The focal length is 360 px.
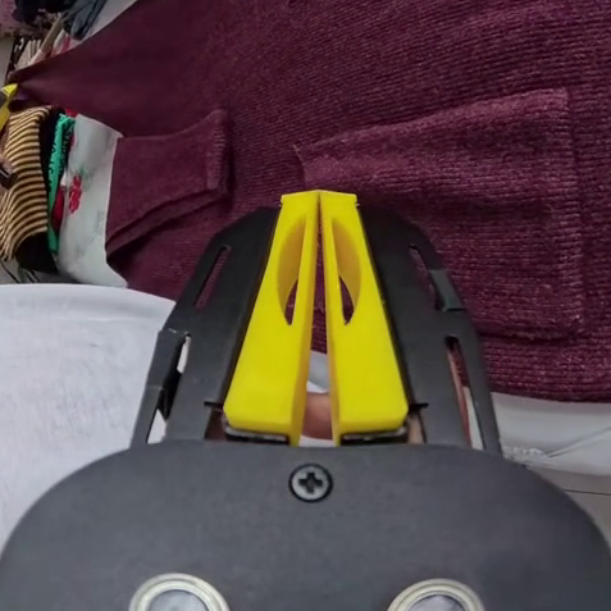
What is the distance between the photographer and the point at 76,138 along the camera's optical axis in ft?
1.992

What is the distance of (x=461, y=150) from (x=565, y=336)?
12.5cm

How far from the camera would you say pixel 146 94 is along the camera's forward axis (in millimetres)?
382

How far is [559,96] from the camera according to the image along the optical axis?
14.7cm

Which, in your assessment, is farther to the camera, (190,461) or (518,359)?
(518,359)

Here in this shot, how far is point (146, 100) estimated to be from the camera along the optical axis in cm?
38.5

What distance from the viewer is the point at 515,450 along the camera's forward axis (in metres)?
0.217

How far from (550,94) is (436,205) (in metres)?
0.097

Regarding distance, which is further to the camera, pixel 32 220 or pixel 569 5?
pixel 32 220

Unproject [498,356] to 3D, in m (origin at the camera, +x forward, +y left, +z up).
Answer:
(0.198, -0.113, -0.035)

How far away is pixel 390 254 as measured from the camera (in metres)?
0.092

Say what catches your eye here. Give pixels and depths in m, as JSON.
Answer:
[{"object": "burgundy sweater", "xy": [578, 27], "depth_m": 0.128}]

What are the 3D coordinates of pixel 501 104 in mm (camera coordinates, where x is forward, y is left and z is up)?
(168, -118, 110)

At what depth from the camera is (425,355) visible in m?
0.075

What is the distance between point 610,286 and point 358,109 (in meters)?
0.202

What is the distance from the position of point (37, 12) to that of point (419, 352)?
3.203ft

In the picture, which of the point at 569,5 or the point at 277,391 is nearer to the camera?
the point at 277,391

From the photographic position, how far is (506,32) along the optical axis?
0.504ft
